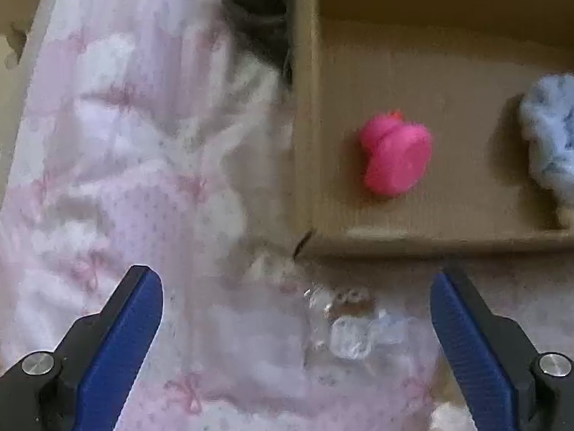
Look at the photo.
Q: Locate the fluffy blue soft toy and estimate the distance from the camera (millimetres).
A: [570, 154], 273 mm
Q: How wide must the gripper open to fit around the pink rubber duck, in millimetres? Leave out the unit.
A: 42
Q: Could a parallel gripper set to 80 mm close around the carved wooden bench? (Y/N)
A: Not found
